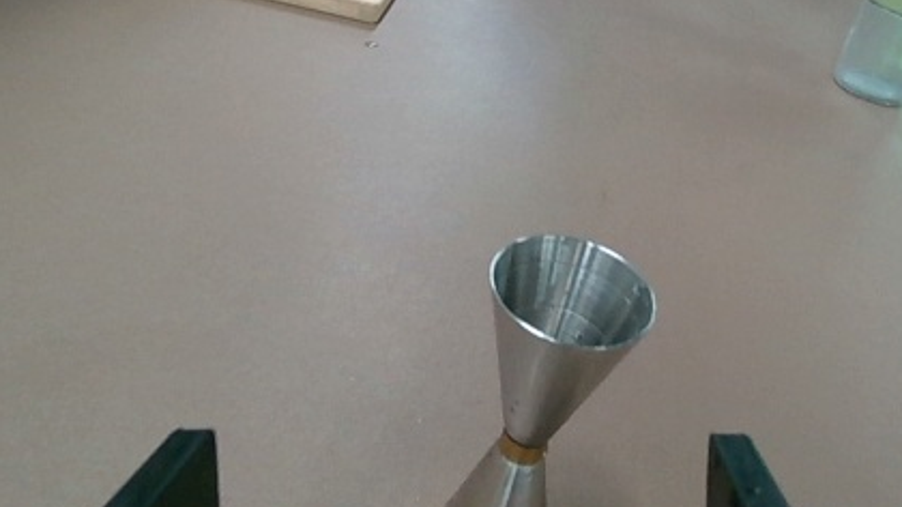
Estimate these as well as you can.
Along the approach axis only, how far from the fingertips to the metal jigger at pixel (570, 306)?
A: 0.04 m B: 0.08 m
B
